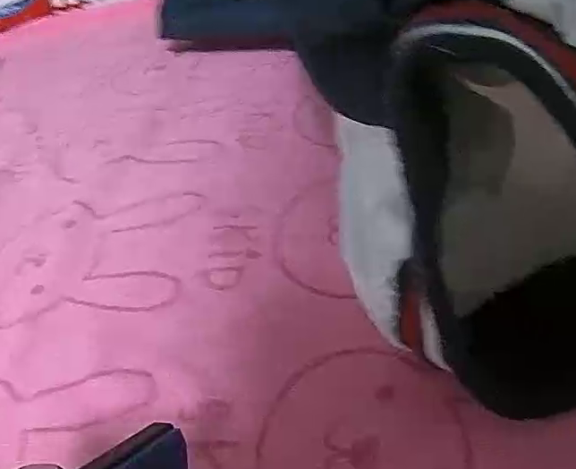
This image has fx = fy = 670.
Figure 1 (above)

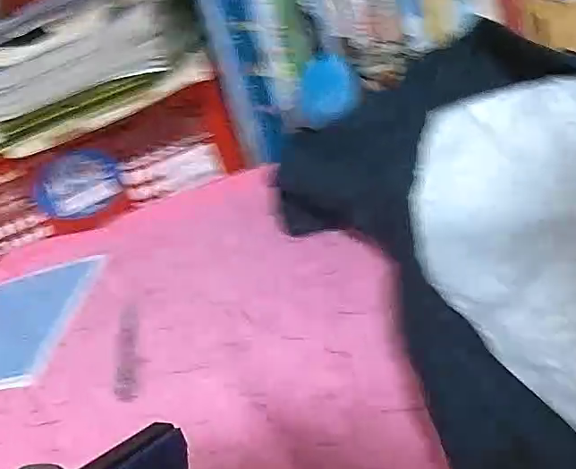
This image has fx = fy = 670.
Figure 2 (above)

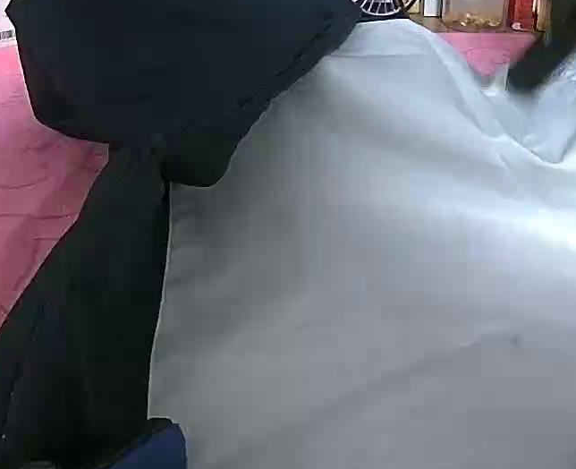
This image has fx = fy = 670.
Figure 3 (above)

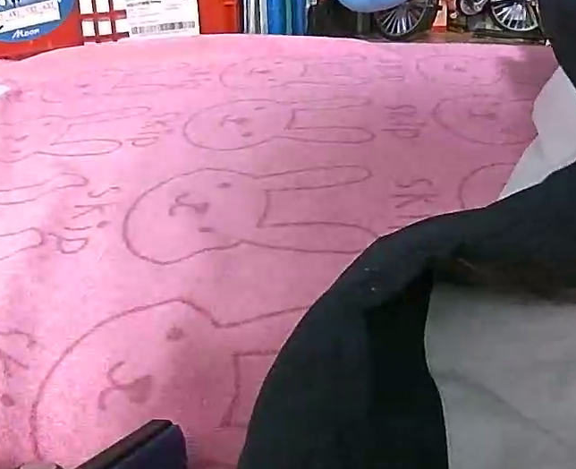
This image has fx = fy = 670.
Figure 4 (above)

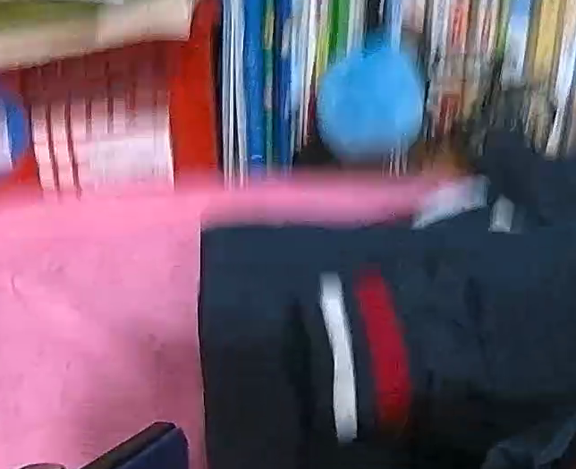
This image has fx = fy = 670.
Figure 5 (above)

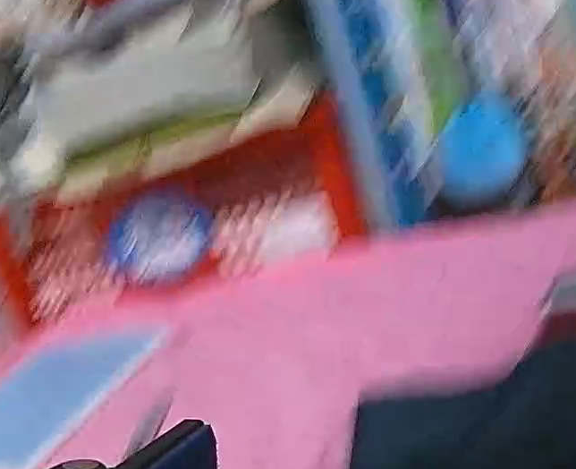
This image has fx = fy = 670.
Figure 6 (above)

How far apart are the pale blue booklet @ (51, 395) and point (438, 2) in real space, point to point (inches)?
approximately 17.0 in
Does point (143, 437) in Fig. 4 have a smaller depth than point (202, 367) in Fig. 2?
yes
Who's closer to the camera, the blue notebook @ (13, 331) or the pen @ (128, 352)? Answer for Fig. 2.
the pen
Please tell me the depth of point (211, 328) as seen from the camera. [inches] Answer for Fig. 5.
approximately 12.4 in
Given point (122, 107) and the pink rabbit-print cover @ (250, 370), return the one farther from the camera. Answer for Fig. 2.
point (122, 107)
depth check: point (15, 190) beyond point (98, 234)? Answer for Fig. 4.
yes
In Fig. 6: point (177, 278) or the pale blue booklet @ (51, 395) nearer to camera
the pale blue booklet @ (51, 395)
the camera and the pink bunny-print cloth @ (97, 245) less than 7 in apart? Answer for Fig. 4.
no
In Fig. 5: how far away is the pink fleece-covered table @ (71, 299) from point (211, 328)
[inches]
approximately 4.1 in
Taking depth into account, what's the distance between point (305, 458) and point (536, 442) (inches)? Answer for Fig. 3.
approximately 2.1 in
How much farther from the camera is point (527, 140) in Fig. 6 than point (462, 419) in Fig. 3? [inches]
14.0 in
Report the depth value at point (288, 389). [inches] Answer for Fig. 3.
approximately 6.2 in
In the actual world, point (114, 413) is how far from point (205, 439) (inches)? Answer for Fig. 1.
approximately 1.3 in
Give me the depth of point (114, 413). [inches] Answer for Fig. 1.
approximately 7.7 in
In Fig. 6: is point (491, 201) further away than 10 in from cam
yes
